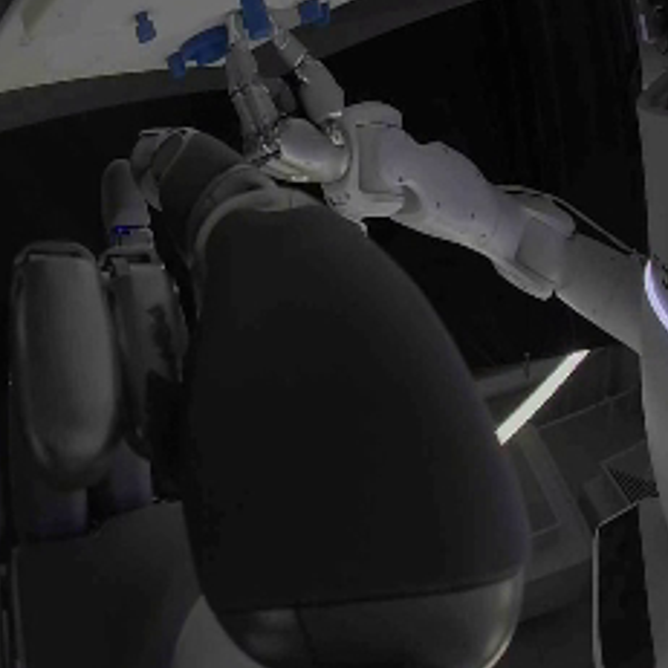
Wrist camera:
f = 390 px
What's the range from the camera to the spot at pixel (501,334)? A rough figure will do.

approximately 1.8 m

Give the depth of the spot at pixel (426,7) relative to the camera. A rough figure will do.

approximately 0.6 m

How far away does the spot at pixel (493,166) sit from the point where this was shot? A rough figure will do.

approximately 1.4 m

